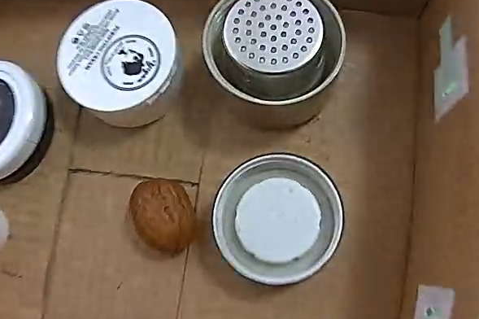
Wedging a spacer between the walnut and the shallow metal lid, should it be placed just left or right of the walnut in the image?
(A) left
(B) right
B
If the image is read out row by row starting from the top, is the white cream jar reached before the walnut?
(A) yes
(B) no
A
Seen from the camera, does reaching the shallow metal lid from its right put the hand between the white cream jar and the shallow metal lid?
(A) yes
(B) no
B
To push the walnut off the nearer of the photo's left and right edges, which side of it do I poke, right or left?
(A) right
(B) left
A
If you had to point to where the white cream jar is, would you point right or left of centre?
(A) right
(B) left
B
